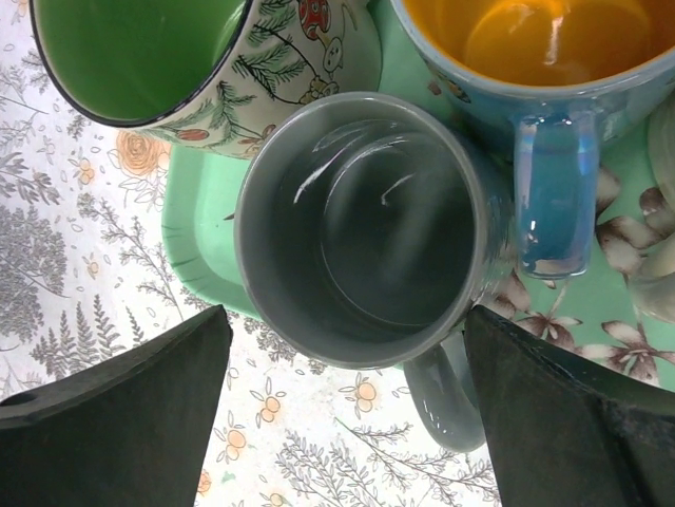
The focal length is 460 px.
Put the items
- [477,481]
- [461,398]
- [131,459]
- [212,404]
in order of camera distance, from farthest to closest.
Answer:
[477,481] → [461,398] → [212,404] → [131,459]

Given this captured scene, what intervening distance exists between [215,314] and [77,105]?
0.09 meters

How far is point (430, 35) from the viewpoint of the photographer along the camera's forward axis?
12.1 centimetres

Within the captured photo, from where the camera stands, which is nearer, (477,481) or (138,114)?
(138,114)

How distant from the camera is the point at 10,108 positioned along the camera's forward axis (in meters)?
0.35

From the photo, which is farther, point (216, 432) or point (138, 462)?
point (216, 432)

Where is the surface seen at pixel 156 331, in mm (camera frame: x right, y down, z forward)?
(-120, 51, 303)

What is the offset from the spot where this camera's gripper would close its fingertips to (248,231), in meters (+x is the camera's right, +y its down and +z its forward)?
(-0.035, -0.028, 0.018)

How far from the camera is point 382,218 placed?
20.3cm

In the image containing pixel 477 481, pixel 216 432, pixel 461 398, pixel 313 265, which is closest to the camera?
pixel 461 398

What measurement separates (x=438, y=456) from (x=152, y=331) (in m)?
0.20

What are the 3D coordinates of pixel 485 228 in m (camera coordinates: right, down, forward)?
(0.042, -0.007, 0.128)

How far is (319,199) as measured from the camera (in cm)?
19.3

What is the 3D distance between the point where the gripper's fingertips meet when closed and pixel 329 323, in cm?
2.9

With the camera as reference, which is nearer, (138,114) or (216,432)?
(138,114)

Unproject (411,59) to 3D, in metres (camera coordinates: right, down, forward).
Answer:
(0.037, -0.095, 0.224)

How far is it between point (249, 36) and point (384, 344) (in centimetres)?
10.9

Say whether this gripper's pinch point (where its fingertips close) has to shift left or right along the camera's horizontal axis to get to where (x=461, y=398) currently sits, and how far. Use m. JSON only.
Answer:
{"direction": "right", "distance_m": 0.041}

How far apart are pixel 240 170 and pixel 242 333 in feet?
0.32

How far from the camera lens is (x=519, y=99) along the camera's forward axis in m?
0.10

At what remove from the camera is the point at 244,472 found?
0.920 ft

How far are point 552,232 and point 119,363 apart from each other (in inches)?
4.22

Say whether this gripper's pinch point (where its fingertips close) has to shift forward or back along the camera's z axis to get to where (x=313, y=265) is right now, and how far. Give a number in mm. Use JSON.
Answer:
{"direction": "forward", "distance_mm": 45}

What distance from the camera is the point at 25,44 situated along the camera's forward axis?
0.34m

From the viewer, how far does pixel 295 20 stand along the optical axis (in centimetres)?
14.9

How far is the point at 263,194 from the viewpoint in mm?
168

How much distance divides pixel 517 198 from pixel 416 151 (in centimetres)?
8.3
